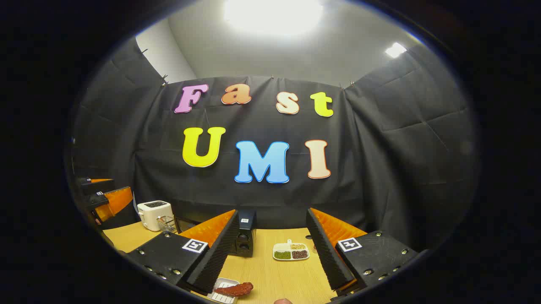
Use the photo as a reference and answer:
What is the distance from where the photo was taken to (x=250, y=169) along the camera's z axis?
0.817m

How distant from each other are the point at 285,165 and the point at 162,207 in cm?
78.8

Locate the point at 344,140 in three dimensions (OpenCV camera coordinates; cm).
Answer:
(54.3, -11.7, 91.0)

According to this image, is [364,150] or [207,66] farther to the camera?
[207,66]

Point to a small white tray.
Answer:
(222, 296)

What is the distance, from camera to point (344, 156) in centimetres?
87.5

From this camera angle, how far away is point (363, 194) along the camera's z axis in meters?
0.754

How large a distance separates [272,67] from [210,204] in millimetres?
2513

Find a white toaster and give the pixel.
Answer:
[155, 214]

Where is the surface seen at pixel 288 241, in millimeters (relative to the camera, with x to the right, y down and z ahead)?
(81, 477, 527)

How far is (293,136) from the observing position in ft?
2.925

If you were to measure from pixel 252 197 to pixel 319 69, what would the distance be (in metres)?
2.500

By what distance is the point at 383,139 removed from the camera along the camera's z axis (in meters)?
0.670

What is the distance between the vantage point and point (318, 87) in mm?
1082

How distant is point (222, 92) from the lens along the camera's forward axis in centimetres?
94.0

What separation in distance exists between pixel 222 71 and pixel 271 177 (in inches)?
96.61

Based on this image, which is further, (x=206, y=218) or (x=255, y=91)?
(x=255, y=91)

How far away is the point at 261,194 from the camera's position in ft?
2.559
